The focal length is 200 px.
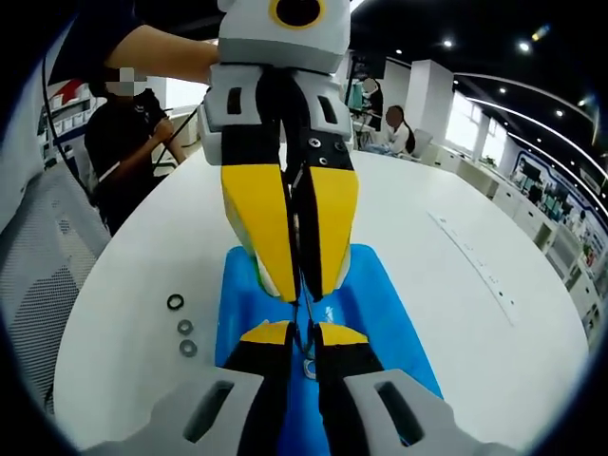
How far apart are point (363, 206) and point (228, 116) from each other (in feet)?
1.006

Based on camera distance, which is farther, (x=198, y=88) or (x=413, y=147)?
(x=198, y=88)

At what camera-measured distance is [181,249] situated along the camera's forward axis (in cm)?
20.9

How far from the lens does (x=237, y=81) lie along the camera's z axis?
0.256ft

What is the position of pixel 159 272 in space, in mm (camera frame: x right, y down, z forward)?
(-162, 44, 176)

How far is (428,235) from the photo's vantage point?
29.9 cm

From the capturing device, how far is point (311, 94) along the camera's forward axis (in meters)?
0.090

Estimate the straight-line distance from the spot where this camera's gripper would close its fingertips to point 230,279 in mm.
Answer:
64

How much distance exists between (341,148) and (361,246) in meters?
0.106

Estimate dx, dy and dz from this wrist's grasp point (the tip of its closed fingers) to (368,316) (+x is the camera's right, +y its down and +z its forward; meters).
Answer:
(0.049, 0.010, 0.028)

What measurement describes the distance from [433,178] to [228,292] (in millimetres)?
764

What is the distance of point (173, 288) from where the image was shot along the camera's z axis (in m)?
0.165

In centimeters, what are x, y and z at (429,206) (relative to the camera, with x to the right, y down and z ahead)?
(28.6, -5.9, 39.7)

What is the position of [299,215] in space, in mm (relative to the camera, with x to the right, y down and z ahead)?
(-2, -7, 77)

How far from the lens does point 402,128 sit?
1.821m

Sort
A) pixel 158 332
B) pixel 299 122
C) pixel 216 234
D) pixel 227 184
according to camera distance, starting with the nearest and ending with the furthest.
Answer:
pixel 227 184 < pixel 299 122 < pixel 158 332 < pixel 216 234

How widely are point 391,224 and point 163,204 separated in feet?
1.271

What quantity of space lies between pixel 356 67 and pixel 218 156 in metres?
2.058

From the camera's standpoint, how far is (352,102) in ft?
4.992

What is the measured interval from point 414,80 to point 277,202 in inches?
186.89

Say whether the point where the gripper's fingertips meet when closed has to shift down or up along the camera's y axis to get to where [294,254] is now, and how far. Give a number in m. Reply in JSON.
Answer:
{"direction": "up", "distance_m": 0.054}

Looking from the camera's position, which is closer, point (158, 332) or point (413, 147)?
point (158, 332)

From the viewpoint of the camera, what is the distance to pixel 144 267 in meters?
0.175

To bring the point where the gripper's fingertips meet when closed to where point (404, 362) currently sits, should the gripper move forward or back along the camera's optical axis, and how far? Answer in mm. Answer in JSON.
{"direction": "back", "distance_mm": 24}

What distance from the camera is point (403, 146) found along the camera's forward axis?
1.876 metres

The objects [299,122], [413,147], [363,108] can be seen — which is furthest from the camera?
[413,147]
